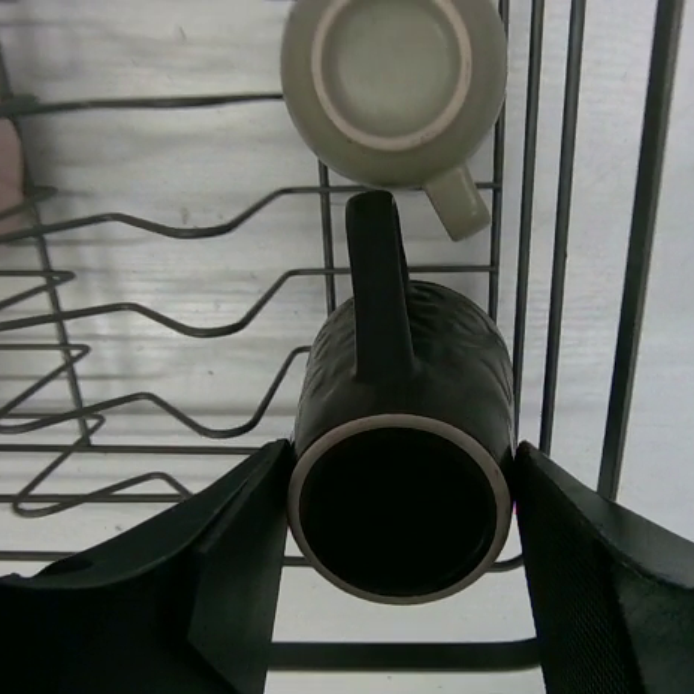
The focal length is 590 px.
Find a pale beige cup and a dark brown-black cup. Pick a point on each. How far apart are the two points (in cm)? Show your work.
Pale beige cup: pixel (395, 83), depth ≈ 14.8 cm
Dark brown-black cup: pixel (398, 497), depth ≈ 12.9 cm
Gap in the image plane ≈ 10.0 cm
Depth gap = 14.8 - 12.9 = 1.9 cm
Distance = sqrt(gap in the image plane^2 + depth gap^2) = sqrt(10.0^2 + 1.9^2) = 10.2 cm
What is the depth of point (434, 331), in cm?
15.1
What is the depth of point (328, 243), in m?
0.239
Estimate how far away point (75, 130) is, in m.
0.227
